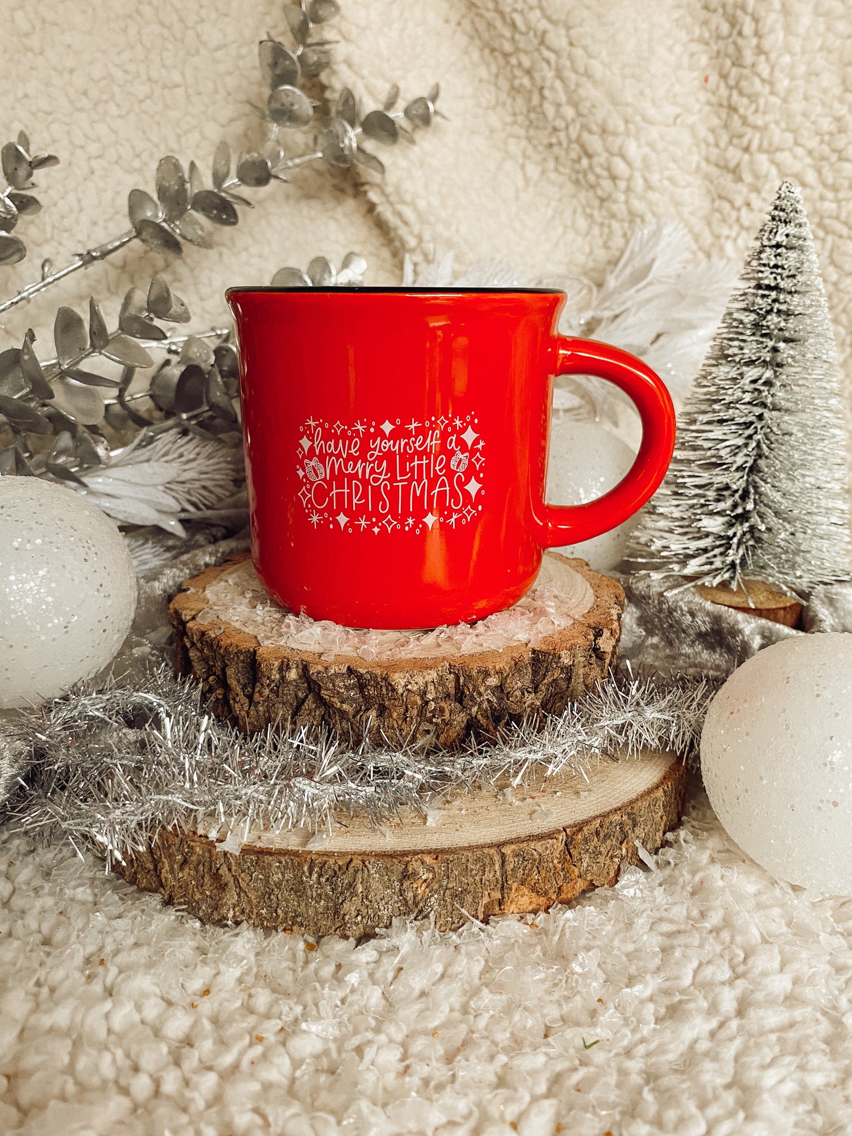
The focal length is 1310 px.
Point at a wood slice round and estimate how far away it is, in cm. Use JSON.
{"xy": [426, 858], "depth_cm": 32.3}
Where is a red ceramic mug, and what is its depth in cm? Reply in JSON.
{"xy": [418, 448], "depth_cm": 34.4}
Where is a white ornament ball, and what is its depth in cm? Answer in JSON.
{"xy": [588, 482], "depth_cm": 44.5}
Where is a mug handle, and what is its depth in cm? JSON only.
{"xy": [645, 458], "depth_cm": 37.7}
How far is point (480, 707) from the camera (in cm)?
35.3
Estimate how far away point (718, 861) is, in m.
0.353
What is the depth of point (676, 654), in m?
0.418
